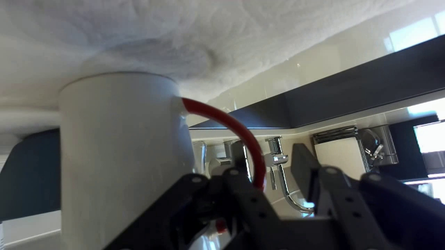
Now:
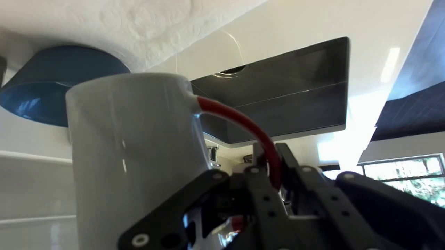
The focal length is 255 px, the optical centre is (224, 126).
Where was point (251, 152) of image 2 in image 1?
[321, 130]
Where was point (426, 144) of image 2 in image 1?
out of view
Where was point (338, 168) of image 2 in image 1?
[436, 119]
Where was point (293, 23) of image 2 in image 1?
[426, 11]
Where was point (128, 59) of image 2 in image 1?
hidden
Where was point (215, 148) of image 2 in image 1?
[277, 137]
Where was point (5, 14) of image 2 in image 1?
out of view
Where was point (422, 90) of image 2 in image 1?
out of view
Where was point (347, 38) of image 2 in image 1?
out of view
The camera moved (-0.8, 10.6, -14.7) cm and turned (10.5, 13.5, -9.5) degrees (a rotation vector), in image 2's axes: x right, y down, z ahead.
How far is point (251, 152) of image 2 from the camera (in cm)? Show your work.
Same point in image 1: (321, 130)
Lens distortion: small
Corrected for the turn = (321, 130) rotated by (-10.5, -13.5, 9.5) degrees = (253, 187)
Parallax in y = 187 - 152 = 35 px
Pixels from centre = 187 - 126 = 61 px
Depth = (focal length * move down - pixels from centre * move ahead) / parallax = (255 * 10.6 - 61 * (-14.7)) / 35 = (2703 - (-896.7)) / 35 = 3599.7 / 35 = 102.8 cm
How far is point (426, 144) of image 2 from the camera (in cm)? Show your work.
Same point in image 1: out of view, so can't triangulate
Depth by eye ≈ 372.1 cm
